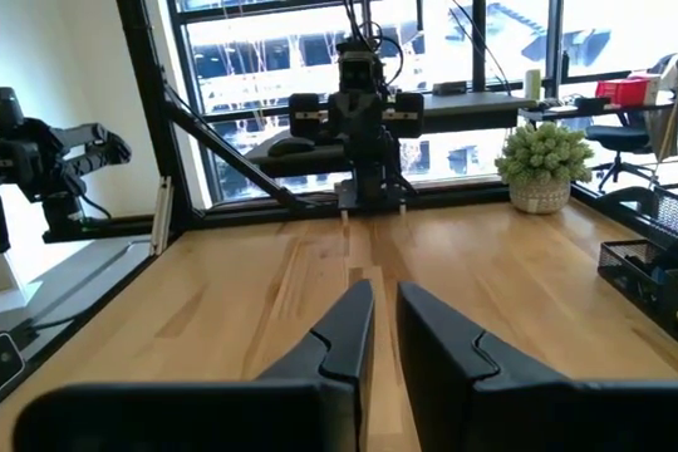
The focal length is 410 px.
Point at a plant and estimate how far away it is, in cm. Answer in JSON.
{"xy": [545, 152], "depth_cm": 62.2}
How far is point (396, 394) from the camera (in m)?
0.330
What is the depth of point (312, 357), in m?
0.065
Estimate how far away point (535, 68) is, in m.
2.726
